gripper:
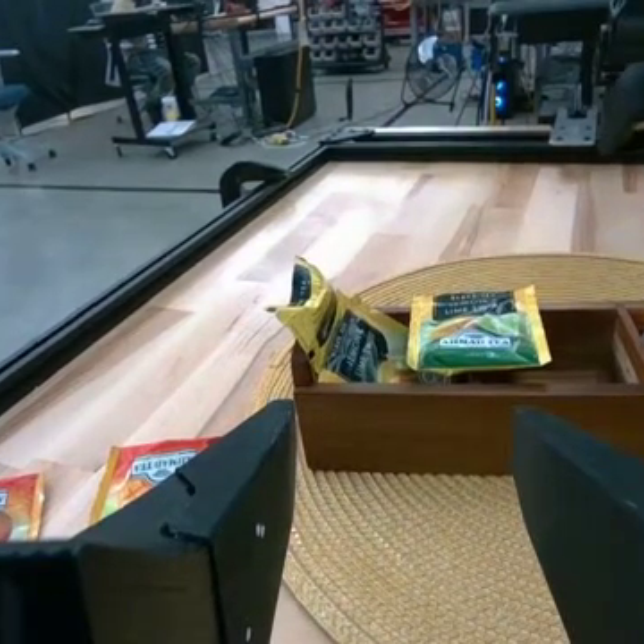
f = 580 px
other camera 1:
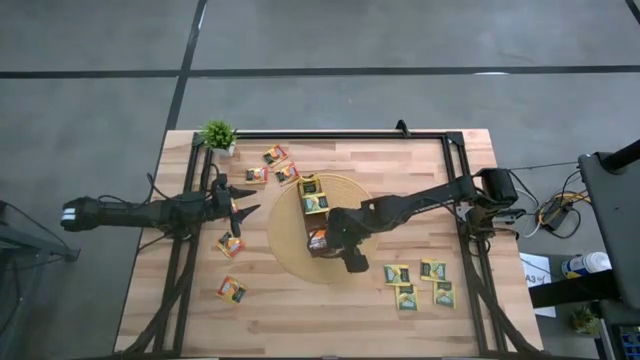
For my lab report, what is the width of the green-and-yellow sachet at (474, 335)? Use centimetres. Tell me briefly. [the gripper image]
6.3cm wide.
